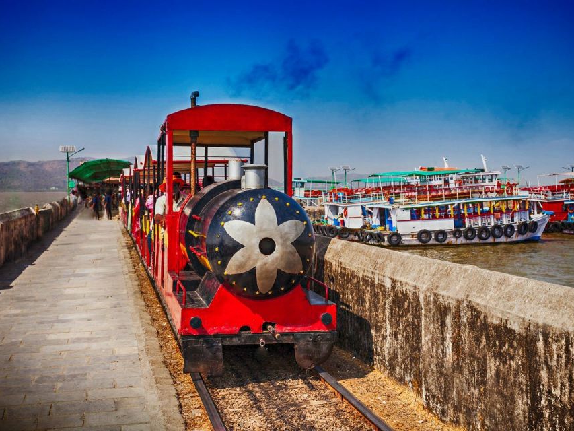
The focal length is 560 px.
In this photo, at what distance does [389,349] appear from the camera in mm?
6299

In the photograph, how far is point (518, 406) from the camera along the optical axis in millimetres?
4280

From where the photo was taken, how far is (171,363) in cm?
676

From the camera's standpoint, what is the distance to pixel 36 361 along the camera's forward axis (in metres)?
6.66

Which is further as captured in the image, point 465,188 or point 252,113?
point 465,188

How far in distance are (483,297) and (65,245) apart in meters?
17.4

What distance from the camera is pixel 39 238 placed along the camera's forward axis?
70.3 feet

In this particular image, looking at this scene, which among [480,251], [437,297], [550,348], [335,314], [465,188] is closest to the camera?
[550,348]

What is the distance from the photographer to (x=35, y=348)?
717cm

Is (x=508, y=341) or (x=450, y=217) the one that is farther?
(x=450, y=217)

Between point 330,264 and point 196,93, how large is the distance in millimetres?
3477

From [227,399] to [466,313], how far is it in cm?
257

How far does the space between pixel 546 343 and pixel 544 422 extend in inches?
22.5

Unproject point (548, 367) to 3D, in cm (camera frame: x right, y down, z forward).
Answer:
(189, 109, 400)

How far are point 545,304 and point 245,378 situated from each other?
350 cm

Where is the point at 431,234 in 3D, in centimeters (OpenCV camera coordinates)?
(926, 118, 3567)

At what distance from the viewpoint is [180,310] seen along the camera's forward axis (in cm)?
600

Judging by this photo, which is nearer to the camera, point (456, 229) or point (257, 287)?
point (257, 287)

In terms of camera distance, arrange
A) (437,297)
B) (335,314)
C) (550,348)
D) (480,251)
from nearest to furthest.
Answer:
(550,348) < (437,297) < (335,314) < (480,251)

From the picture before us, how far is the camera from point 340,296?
7.84 meters

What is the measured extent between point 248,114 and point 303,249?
225 cm

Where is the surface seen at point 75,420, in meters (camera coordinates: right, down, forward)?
(-1.87, 1.81, 4.99)

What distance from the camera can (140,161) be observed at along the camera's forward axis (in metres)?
15.9
